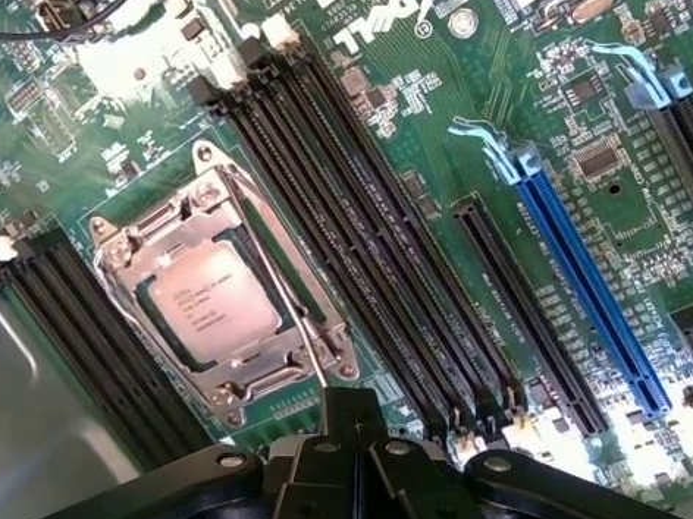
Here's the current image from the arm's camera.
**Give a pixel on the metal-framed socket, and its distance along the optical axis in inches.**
x=311, y=329, 8.2 inches

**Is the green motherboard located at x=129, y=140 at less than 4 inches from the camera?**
no

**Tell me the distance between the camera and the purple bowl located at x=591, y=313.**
I can't find the purple bowl in this picture.

